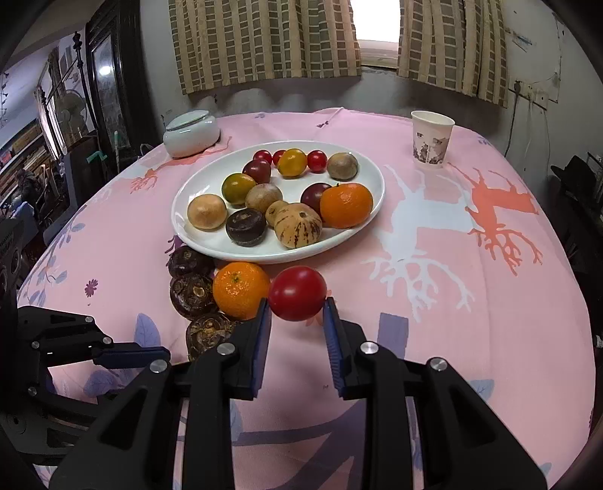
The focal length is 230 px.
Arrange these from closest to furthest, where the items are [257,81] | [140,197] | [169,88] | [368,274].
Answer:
[368,274] → [140,197] → [257,81] → [169,88]

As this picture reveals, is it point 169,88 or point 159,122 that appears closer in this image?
point 169,88

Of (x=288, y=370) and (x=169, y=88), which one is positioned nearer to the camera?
(x=288, y=370)

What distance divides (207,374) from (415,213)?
0.840 ft

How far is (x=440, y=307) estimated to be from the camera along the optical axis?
161 mm

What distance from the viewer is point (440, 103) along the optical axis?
0.706 meters

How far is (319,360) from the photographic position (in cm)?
15.0

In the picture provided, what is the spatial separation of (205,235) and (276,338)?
0.460 ft

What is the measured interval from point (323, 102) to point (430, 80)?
0.492 m

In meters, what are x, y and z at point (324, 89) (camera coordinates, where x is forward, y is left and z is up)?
(0.854, -0.115, 0.694)

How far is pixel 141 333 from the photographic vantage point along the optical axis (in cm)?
17.1

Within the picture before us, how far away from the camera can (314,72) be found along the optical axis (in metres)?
0.736

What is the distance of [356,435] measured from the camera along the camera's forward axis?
0.109m

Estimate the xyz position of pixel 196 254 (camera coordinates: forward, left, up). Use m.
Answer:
(0.209, 0.098, -0.008)

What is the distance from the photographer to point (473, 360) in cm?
12.2

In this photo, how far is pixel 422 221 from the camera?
0.231m

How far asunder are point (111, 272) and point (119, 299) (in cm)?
5.6

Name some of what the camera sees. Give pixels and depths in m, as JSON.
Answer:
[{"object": "white oval plate", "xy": [371, 177], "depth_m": 0.266}, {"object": "table", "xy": [490, 320], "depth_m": 0.138}, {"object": "lidded white jar", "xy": [190, 132], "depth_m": 0.418}, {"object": "red cherry tomato", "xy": [297, 293], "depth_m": 0.109}, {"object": "paper cup", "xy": [432, 140], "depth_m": 0.277}]
